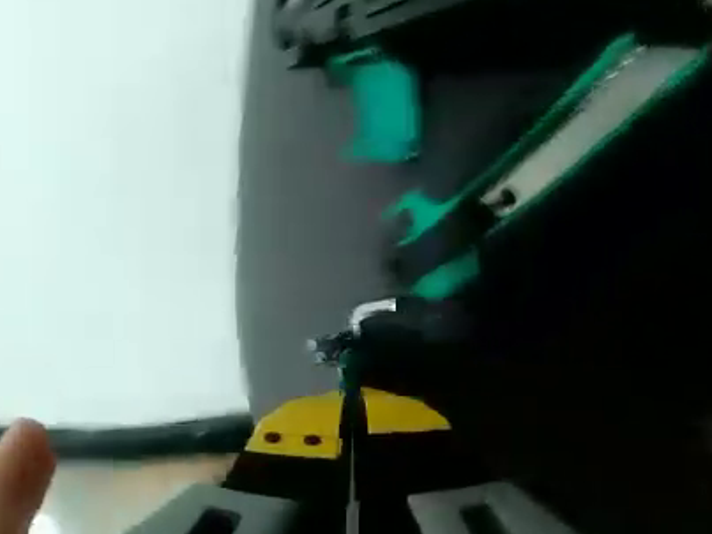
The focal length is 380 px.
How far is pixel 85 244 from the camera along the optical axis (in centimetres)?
37.8

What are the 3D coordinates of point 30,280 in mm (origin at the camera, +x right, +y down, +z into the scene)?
(-421, 32, 350)

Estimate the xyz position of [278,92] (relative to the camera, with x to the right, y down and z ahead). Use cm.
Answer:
(-6.6, -14.6, 28.6)

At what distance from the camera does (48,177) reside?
326 mm

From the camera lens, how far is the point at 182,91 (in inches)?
14.80

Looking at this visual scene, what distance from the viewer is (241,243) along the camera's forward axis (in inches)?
18.24

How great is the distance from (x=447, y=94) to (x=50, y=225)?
1.536ft

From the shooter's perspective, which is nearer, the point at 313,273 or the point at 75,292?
the point at 313,273

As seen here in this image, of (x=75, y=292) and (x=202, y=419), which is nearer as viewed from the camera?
(x=75, y=292)

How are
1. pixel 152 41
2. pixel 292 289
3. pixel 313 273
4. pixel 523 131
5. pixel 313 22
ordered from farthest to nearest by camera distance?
pixel 152 41 → pixel 292 289 → pixel 313 273 → pixel 313 22 → pixel 523 131

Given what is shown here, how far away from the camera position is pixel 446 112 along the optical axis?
0.121 metres

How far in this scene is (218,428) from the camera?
0.547m

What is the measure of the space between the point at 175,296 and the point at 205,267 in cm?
5.8

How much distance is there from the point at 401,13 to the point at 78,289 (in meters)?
0.496

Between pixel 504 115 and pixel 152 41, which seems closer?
pixel 504 115

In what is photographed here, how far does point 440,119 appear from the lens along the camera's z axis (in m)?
0.124

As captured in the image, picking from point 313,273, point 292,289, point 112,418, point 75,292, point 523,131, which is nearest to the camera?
point 523,131

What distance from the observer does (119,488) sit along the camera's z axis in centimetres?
41.6

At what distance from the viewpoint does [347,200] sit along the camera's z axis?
0.635 feet

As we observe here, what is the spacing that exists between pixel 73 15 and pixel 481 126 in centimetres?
47.1

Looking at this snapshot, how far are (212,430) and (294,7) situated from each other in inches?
23.55

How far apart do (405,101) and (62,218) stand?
43.8cm

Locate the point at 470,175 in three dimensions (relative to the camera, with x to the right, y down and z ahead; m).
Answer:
(0.038, -0.029, 0.116)
